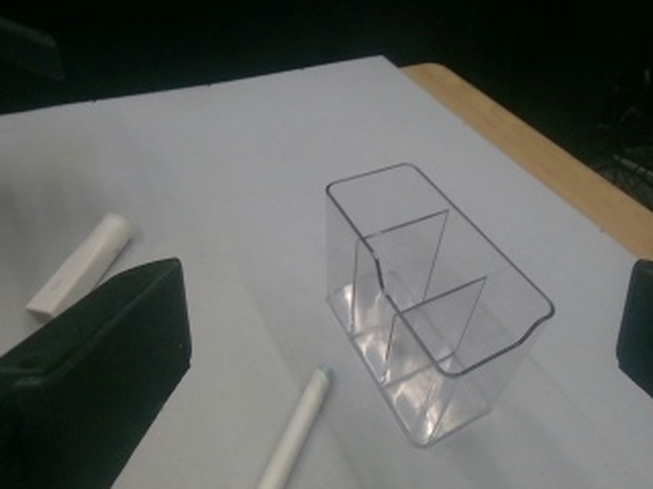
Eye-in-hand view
- How far back from the lens is the spot at (384,447)?
[A] 25.0 centimetres [B] 48.1 centimetres [C] 13.0 centimetres
- A
- Camera-wise, the spot at (537,265) or the spot at (647,182), which is closer?
[A] the spot at (647,182) [B] the spot at (537,265)
- B
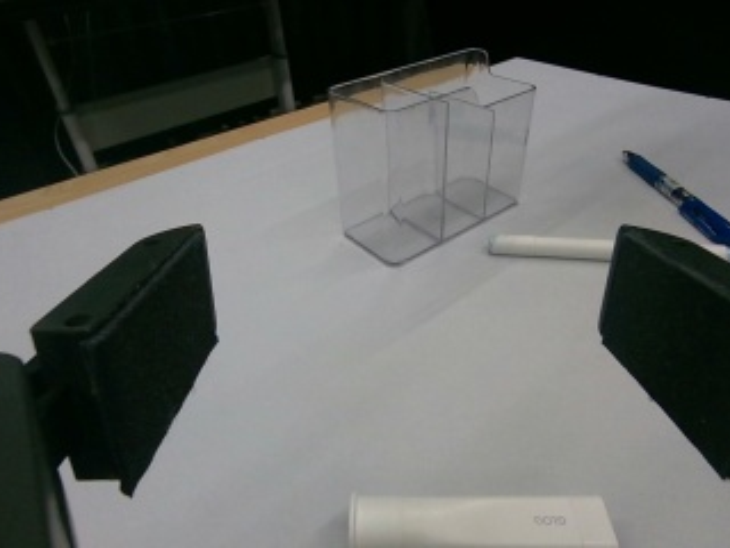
- How far back from the lens is the spot at (576,261)?
[A] 15.3 centimetres [B] 31.2 centimetres
- B
- Camera-wise, the spot at (386,288) or the spot at (55,142), which is closer?
[A] the spot at (386,288) [B] the spot at (55,142)
- A
